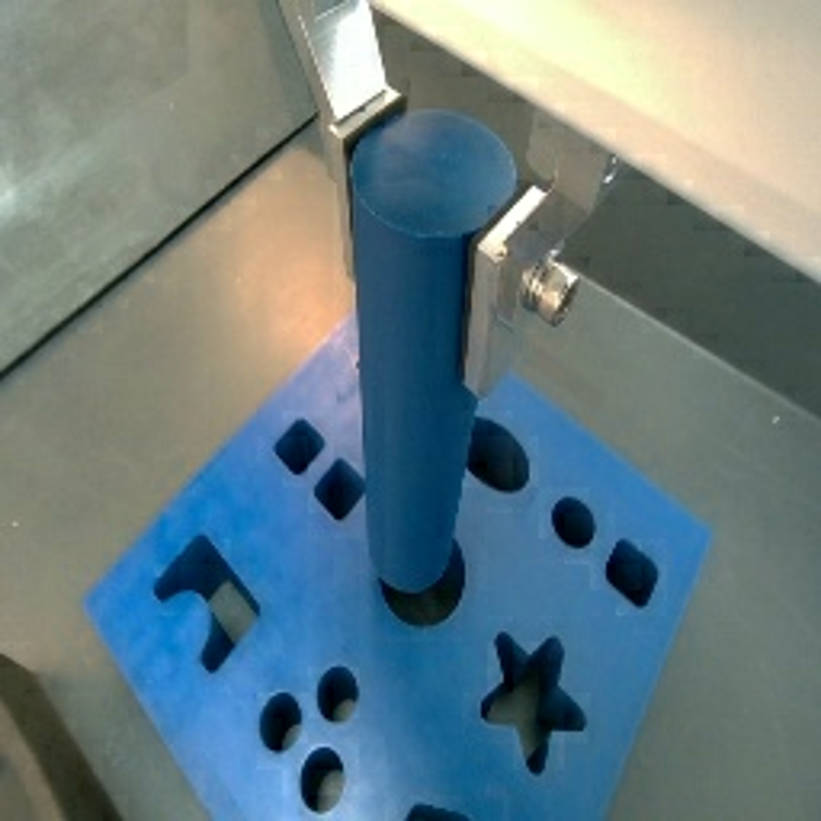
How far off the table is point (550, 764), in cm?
It's 5.0cm up.
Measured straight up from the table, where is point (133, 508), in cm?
It's 0.0cm up.
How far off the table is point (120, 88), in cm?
Its height is 6.8cm.
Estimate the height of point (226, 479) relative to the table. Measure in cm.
It's 4.7cm up.
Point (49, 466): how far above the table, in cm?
Its height is 0.0cm.
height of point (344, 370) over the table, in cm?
It's 4.7cm up.
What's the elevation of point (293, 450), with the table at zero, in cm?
It's 3.3cm up.
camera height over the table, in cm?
The camera is at 28.5cm.
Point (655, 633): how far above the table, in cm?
It's 5.0cm up.
